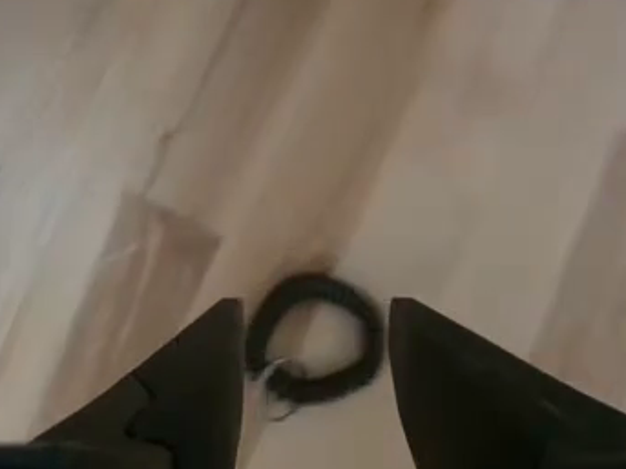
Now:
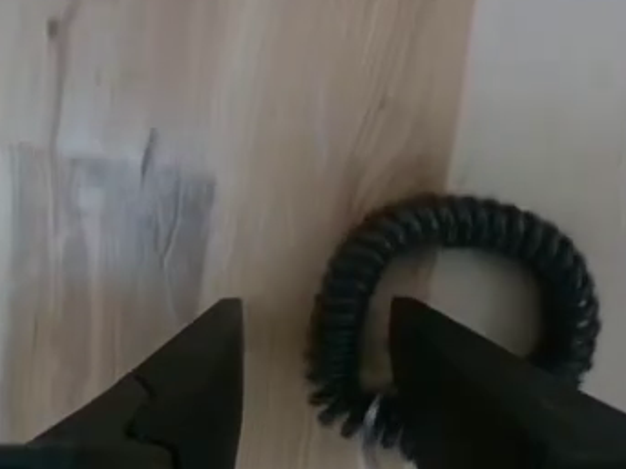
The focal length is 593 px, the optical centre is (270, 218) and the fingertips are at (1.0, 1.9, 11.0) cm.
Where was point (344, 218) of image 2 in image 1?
[278, 275]
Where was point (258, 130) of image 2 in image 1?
[250, 219]
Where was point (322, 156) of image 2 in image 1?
[280, 237]
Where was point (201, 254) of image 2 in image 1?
[201, 279]
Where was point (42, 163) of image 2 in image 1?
[136, 203]
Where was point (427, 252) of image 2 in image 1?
[316, 303]
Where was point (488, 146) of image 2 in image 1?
[364, 254]
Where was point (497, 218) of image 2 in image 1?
[354, 294]
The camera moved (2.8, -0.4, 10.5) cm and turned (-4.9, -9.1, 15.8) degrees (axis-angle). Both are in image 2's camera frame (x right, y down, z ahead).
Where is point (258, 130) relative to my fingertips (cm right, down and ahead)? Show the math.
In image 1: (250, 219)
Lens distortion: small
Corrected for the turn = (250, 219) rotated by (4.9, 9.1, -15.8) degrees = (338, 161)
Disparity in x = 338 - 258 = 80 px
Pixels from centre = 338 - 270 = 68 px
Depth = (focal length · move right - pixels from centre · move ahead) / disparity = (593 · 2.8 - 68 · 10.5) / 80 = (1660.4 - 714) / 80 = 946.4 / 80 = 11.8 cm
Right of the camera = (x - centre x) · depth / focal length = (258 - 270) · 11.8 / 593 = -0.2 cm
Down from the camera = (y - centre y) · depth / focal length = (130 - 218) · 11.8 / 593 = -1.8 cm
From the fingertips = (right, down, depth) - fingertips = (-0.2, -1.8, 11.8) - (1.0, 1.9, 11.0) = (-1.2, -3.7, 0.8) cm
Would closing now pinch that exact spot? no
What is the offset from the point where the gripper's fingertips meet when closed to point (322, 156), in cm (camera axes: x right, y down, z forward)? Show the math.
In image 1: (280, 237)
Lens distortion: small
Corrected for the turn = (280, 237) rotated by (4.9, 9.1, -15.8) degrees = (372, 170)
Disparity in x = 372 - 322 = 50 px
Pixels from centre = 372 - 270 = 102 px
Depth = (focal length · move right - pixels from centre · move ahead) / disparity = (593 · 2.8 - 102 · 10.5) / 50 = (1660.4 - 1071) / 50 = 589.4 / 50 = 11.8 cm
Right of the camera = (x - centre x) · depth / focal length = (322 - 270) · 11.8 / 593 = 1.0 cm
Down from the camera = (y - centre y) · depth / focal length = (156 - 218) · 11.8 / 593 = -1.2 cm
From the fingertips = (right, down, depth) - fingertips = (1.0, -1.2, 11.8) - (1.0, 1.9, 11.0) = (0.0, -3.1, 0.8) cm
Would closing now pinch that exact spot? no
